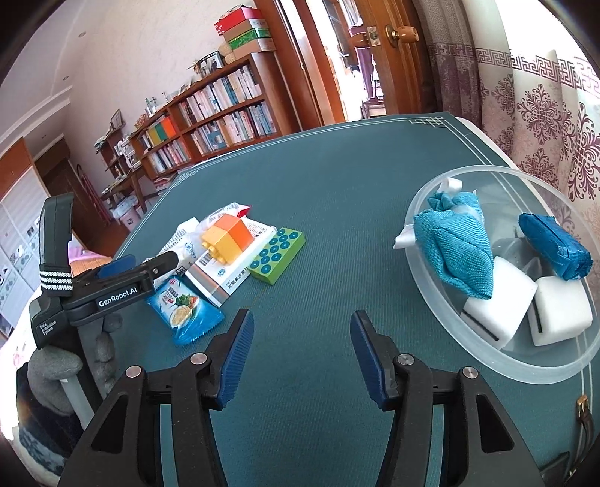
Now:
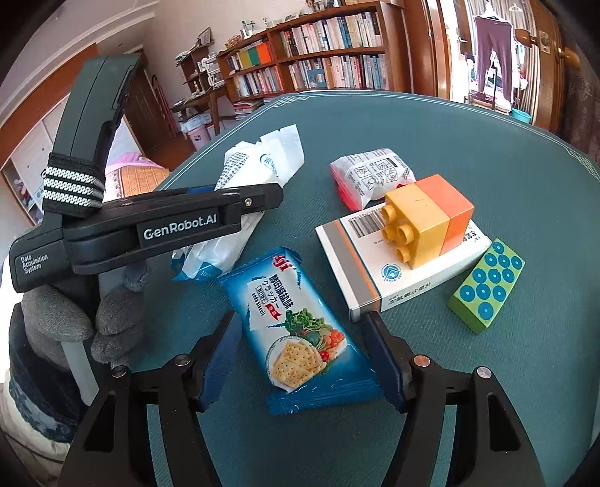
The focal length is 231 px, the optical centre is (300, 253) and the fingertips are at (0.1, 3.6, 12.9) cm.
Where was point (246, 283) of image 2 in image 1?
[158, 296]
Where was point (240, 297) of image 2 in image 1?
[156, 302]
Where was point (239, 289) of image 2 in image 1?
[155, 299]
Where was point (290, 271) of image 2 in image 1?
[175, 283]
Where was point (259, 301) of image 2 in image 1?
[164, 300]
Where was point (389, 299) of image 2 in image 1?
[225, 285]
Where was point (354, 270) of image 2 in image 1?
[205, 278]
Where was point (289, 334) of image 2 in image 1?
[177, 306]
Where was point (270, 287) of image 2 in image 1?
[168, 292]
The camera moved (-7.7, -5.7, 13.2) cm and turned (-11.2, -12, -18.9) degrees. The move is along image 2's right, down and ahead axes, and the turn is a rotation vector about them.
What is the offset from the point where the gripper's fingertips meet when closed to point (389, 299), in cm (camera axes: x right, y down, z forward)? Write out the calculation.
Same point in image 1: (225, 285)
Lens distortion: too large to triangulate
Estimated depth ≈ 11.0 cm
Right of the camera ≈ 4.5 cm
Down from the camera ≈ 2.3 cm
From the fingertips = (right, down, depth) - fingertips = (4.5, 2.3, 11.0) - (0.1, 3.6, 12.9) = (4.4, -1.3, -1.9) cm
Between the fingers? maybe
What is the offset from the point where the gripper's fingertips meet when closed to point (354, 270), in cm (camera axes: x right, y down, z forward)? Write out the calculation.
Same point in image 1: (205, 278)
Lens distortion: too large to triangulate
Estimated depth ≈ 11.9 cm
Right of the camera = (x - centre x) * depth / focal length = (354 - 300) * 11.9 / 231 = 2.8 cm
Down from the camera = (y - centre y) * depth / focal length = (270 - 253) * 11.9 / 231 = 0.9 cm
From the fingertips = (right, down, depth) - fingertips = (2.8, 0.9, 11.9) - (0.1, 3.6, 12.9) = (2.7, -2.7, -1.0) cm
Between the fingers? no
